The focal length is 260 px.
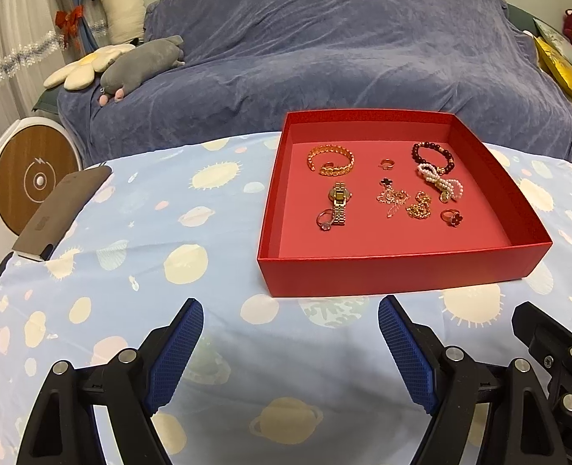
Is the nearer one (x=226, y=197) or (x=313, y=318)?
(x=313, y=318)

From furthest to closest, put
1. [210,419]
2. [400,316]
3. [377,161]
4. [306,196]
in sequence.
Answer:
[377,161] > [306,196] > [210,419] > [400,316]

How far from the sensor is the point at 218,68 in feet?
2.633

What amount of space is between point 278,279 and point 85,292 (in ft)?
0.715

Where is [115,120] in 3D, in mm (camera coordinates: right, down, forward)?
(-662, -431, 790)

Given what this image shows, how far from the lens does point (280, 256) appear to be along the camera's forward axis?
22.6 centimetres

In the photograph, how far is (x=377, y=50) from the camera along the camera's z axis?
76.9 cm

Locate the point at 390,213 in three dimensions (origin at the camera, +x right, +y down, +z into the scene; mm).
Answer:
(102, -19, 244)

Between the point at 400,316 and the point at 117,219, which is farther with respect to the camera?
the point at 117,219

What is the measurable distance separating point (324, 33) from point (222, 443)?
120.4 centimetres

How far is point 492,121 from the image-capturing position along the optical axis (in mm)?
606

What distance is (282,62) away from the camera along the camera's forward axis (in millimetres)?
741

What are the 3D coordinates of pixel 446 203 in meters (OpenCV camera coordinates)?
(0.171, -0.031, 0.241)

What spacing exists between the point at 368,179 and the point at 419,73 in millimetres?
631

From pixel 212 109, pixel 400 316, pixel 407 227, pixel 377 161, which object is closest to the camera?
pixel 400 316

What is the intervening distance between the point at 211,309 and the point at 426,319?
165 mm

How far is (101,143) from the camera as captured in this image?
2.742 feet

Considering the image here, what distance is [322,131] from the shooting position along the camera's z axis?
1.104 ft

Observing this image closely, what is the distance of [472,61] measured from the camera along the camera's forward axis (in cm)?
68.2

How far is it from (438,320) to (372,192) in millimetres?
150

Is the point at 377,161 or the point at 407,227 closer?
the point at 407,227

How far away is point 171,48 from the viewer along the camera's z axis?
2.987 feet

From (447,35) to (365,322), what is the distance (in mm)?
1277
